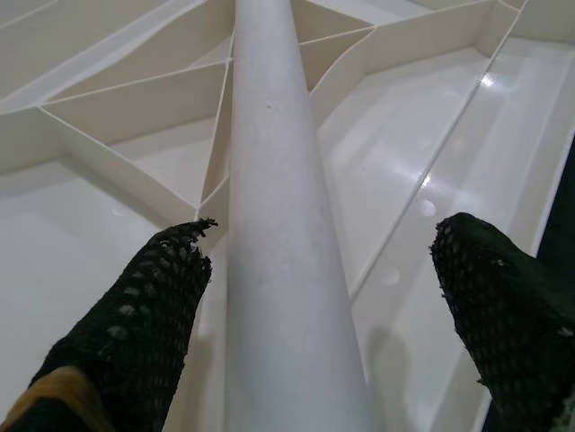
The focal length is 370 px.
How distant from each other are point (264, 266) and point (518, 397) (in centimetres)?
6.6

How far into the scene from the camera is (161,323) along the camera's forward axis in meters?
0.069

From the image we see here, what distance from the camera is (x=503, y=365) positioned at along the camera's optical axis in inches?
2.71

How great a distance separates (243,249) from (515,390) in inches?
3.01

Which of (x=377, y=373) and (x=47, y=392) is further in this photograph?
(x=377, y=373)

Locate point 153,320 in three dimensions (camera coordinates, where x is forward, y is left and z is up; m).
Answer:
(0.066, 0.024, -0.020)

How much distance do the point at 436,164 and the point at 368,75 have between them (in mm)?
81

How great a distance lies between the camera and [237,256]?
11.5 centimetres

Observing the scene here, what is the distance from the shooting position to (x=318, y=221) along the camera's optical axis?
0.398ft

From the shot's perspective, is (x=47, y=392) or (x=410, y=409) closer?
(x=47, y=392)

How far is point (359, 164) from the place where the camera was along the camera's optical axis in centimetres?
19.6

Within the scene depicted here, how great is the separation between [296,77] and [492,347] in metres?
0.134

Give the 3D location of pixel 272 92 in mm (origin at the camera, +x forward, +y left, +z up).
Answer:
(154, 6, 51)

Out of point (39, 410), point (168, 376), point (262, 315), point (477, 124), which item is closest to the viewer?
point (39, 410)

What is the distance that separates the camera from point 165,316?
0.233ft

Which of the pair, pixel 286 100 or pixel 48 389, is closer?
pixel 48 389

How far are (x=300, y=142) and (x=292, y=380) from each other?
3.37 inches

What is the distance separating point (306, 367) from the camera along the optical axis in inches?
3.68

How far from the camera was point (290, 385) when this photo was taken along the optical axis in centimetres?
9.0

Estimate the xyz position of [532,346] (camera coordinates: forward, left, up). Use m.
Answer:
(0.062, -0.042, -0.023)

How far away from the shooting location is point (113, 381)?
0.182 ft

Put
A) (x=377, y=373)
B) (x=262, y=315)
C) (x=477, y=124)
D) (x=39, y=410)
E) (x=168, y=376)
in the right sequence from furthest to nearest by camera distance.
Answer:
1. (x=477, y=124)
2. (x=377, y=373)
3. (x=262, y=315)
4. (x=168, y=376)
5. (x=39, y=410)

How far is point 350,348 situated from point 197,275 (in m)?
0.047
